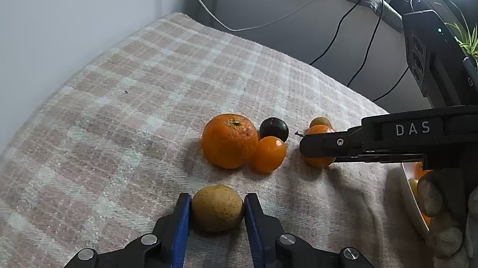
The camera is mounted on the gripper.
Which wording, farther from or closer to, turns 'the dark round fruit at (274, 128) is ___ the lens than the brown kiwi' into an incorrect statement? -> closer to
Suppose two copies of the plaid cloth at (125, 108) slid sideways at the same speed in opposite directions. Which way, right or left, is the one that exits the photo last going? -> right
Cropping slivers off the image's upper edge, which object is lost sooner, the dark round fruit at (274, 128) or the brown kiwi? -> the dark round fruit
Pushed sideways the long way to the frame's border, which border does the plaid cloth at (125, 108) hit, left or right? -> right
